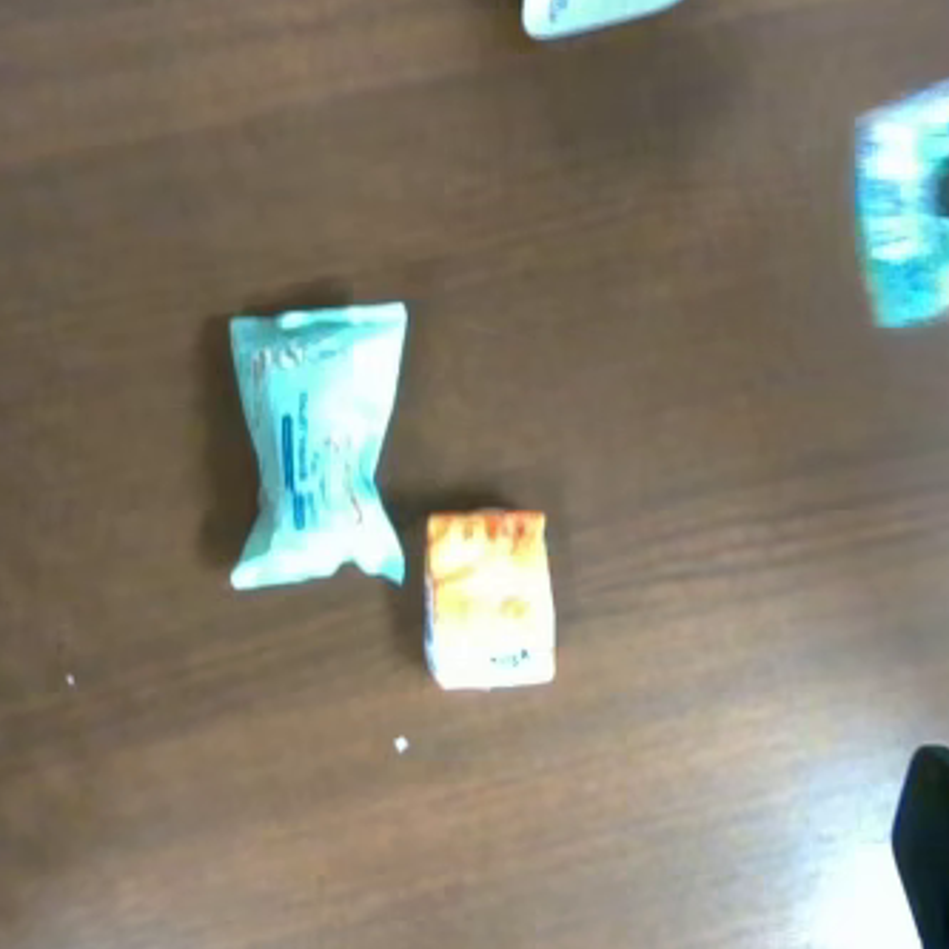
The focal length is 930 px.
**Question:** Checking alignment with the teal pouch at pixel (x=314, y=357): does the arm go left or right? Reply in plain English.
**Answer:** The side of the gripper that the teal pouch at pixel (x=314, y=357) is on is the left.

**Question:** Give me the depth of the teal pouch at pixel (x=314, y=357). Reply in plain English.
**Answer:** The depth of the teal pouch at pixel (x=314, y=357) is 395 mm.

